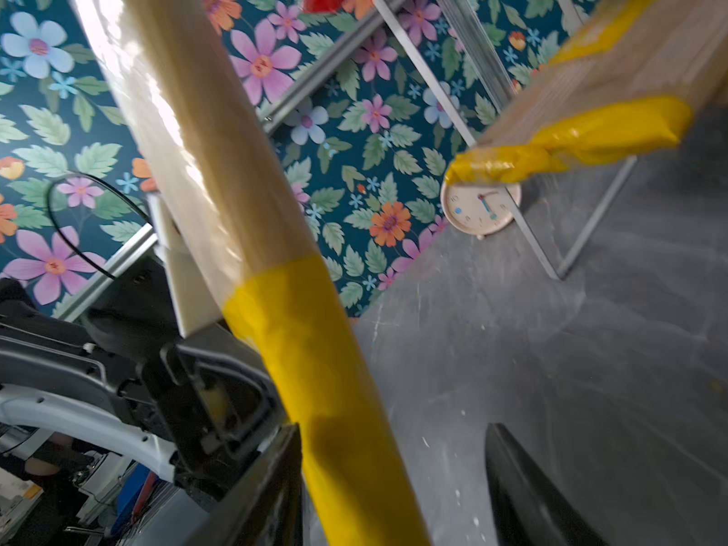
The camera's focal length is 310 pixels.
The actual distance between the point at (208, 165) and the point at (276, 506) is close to 9.5 cm.
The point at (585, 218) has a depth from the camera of 37.2 cm.
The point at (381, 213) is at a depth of 70.7 cm.
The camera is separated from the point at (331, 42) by 60.3 cm.
